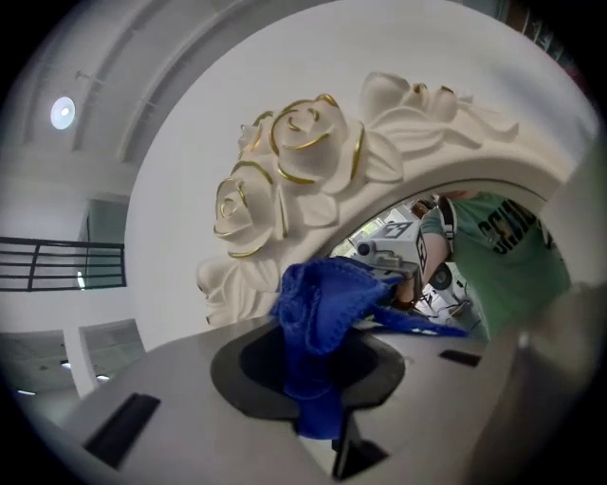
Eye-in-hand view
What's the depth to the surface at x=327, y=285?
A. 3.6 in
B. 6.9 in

A

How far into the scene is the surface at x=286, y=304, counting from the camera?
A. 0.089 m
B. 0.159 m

A

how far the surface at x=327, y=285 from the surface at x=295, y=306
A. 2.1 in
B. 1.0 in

B

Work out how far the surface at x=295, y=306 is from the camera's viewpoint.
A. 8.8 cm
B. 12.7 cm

A

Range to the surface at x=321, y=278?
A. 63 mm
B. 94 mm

B

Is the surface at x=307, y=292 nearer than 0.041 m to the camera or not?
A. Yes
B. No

B

